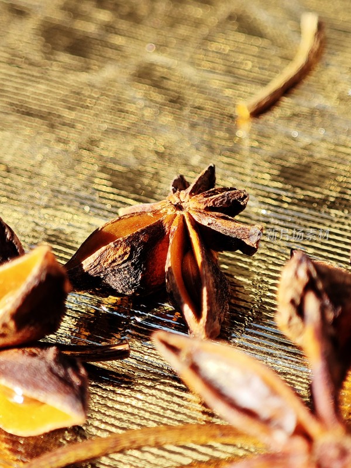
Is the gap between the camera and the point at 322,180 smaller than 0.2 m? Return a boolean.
True
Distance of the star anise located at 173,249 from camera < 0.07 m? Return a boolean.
False
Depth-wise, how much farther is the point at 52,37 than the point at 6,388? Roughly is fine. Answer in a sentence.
Seen from the camera, the point at 52,37 lies further off than the point at 6,388 by about 0.06 m.
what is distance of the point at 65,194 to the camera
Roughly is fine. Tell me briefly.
The point at 65,194 is at a depth of 0.13 m.
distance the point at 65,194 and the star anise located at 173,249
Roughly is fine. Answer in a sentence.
A string stretched from the point at 65,194 to the star anise located at 173,249 would measure 0.03 m.
